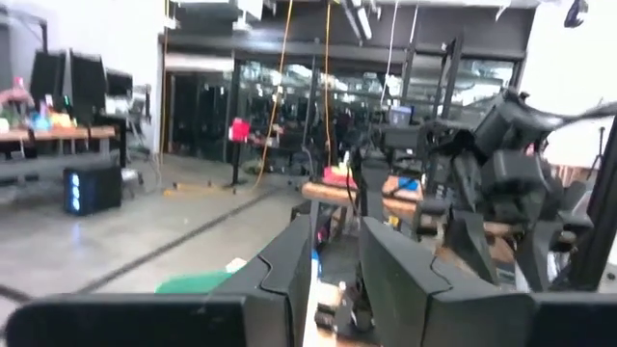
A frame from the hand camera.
estimated depth of pixel 83,176: 9.7 feet
estimated depth of pixel 142,32: 15.6 feet
estimated depth of pixel 181,220: 10.8 feet
